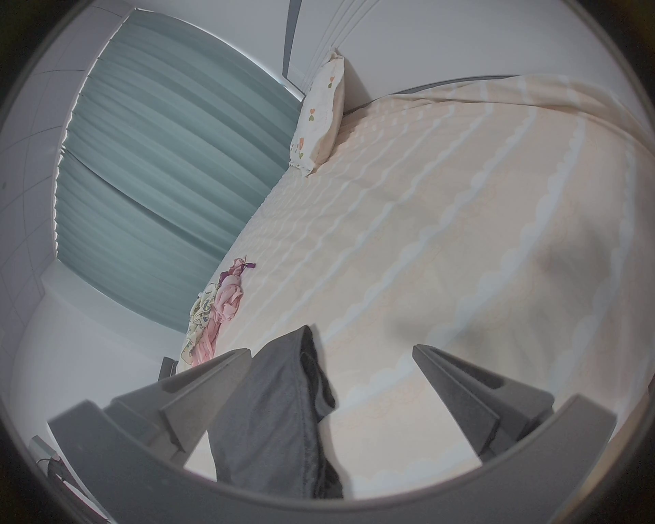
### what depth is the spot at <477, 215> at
Around 13.0cm

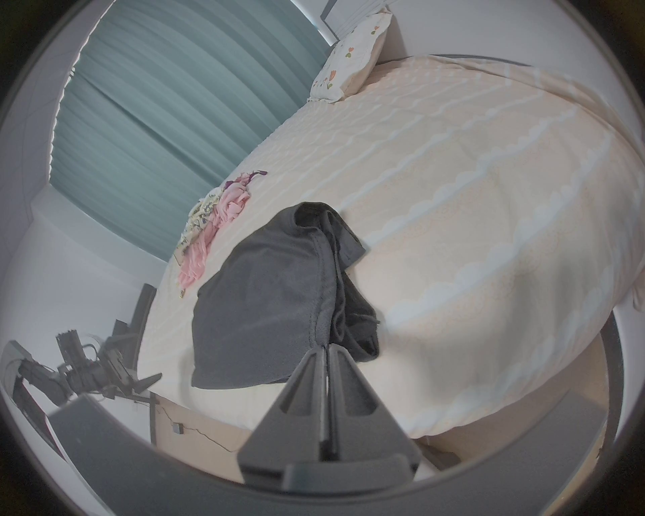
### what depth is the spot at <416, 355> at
Around 9.9cm

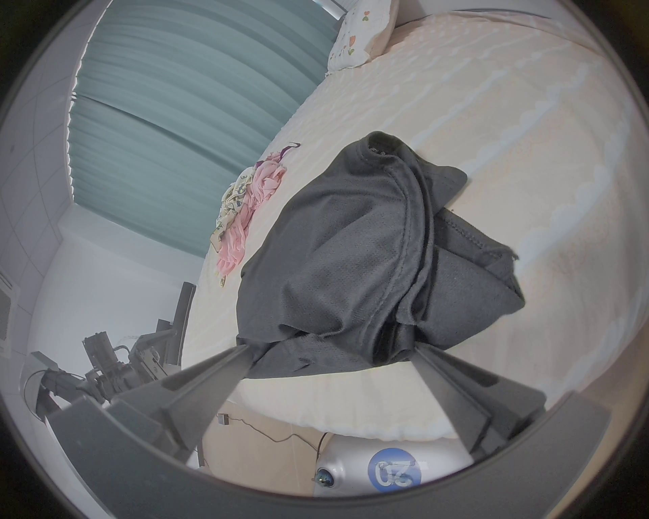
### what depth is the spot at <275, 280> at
Around 18.4cm

